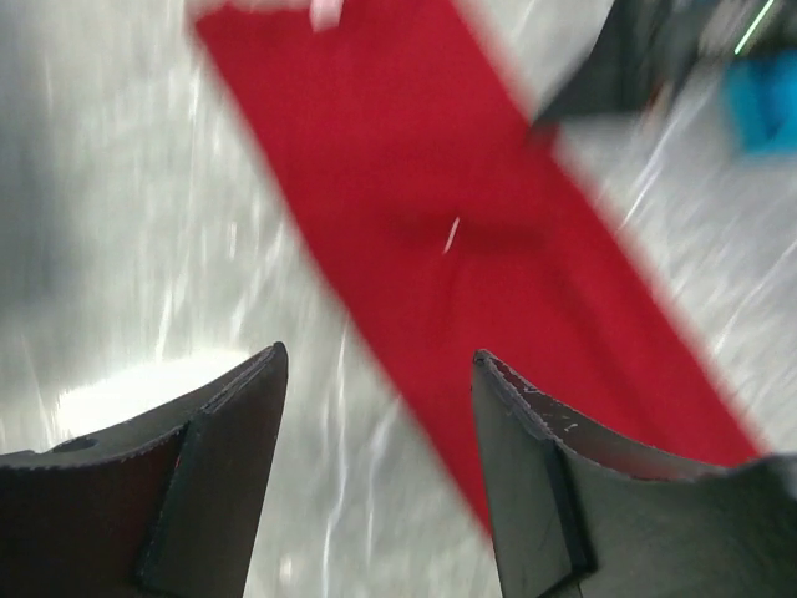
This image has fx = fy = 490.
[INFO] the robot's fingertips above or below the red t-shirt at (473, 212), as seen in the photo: below
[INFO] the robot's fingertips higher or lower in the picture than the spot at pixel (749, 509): higher
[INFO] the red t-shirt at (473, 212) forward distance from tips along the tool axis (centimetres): 22.2
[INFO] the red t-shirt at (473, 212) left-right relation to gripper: right
